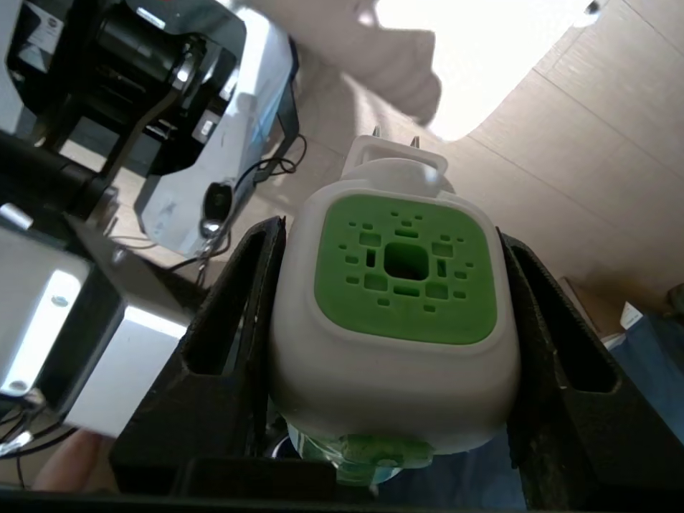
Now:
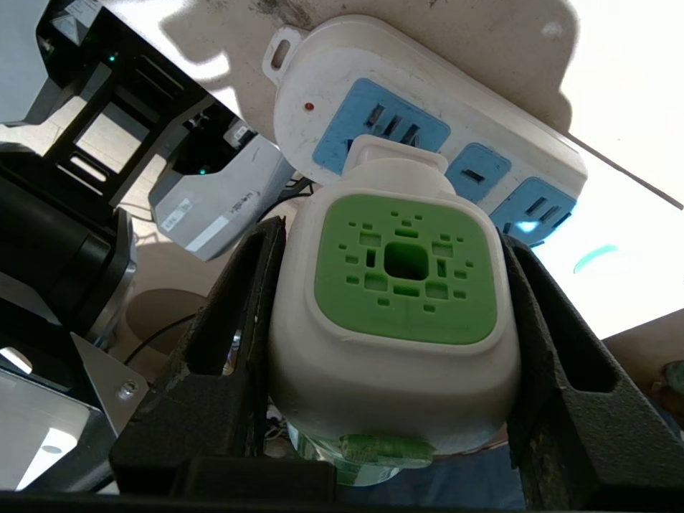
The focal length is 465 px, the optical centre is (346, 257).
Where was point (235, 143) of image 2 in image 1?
[203, 138]
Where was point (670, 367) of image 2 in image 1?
[673, 294]
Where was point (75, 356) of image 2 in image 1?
[65, 225]
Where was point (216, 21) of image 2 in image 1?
out of view
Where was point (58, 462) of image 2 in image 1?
[64, 322]
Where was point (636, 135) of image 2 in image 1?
out of view
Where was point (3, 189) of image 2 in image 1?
out of view
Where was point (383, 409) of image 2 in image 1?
on the gripper
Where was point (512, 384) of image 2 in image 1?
on the gripper
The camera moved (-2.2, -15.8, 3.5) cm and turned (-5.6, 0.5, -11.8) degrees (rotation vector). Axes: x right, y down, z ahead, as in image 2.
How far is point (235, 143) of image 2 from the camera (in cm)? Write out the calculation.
Same point in image 1: (203, 138)
Lens distortion: small
With the camera's turn undone = (203, 138) rotated by (5.6, -0.5, 11.8) degrees = (227, 60)
Shift in y = 60 - 143 = -83 px
Pixels from centre = 60 - 257 = -197 px
Depth = (focal length × move down - pixels from centre × move ahead) / shift = (465 × (-15.8) - (-197) × 3.5) / (-83) = (-7347 - (-689.5)) / (-83) = -6657.5 / (-83) = 80.2 cm
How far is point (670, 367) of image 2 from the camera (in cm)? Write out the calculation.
Same point in image 1: (673, 294)
Lens distortion: small
With the camera's turn undone = (673, 294) rotated by (5.6, -0.5, 11.8) degrees = (654, 313)
Shift in y = 313 - 367 = -54 px
Pixels from centre = 313 - 257 = 56 px
Depth = (focal length × move down - pixels from centre × move ahead) / shift = (465 × (-15.8) - 56 × 3.5) / (-54) = (-7347 - 196) / (-54) = -7543 / (-54) = 139.7 cm
